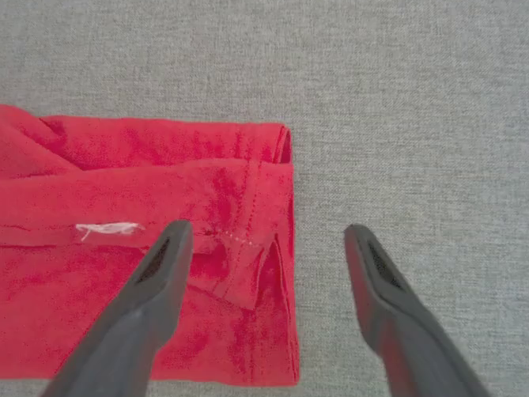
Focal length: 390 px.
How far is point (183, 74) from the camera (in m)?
0.19
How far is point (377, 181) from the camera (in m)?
0.17
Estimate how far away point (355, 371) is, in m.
0.16
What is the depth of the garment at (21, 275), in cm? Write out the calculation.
Physical size ≈ 12.4 cm
Edges: (18, 376), (26, 112)
Size in pixels = √((26 - 18)² + (376 - 112)²) = 264 px
Distance from the camera = focal length × physical size / size in pixels = 390 × 12.4 / 264 = 18.3 cm
